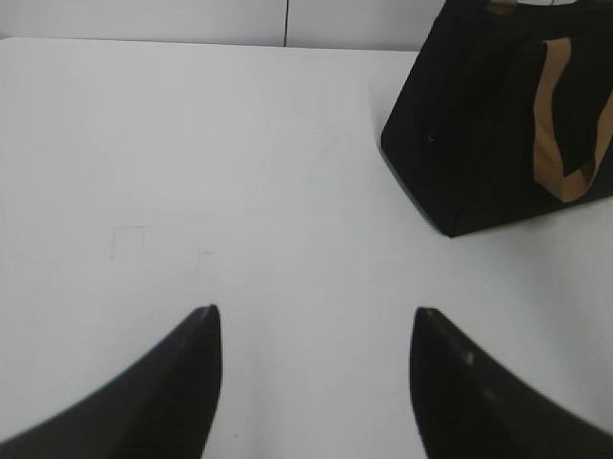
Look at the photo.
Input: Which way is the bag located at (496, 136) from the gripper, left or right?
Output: Right
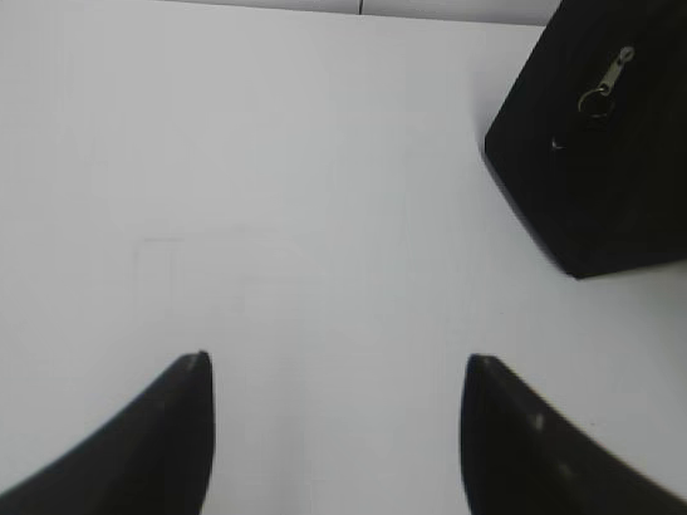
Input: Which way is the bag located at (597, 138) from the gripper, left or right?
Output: Right
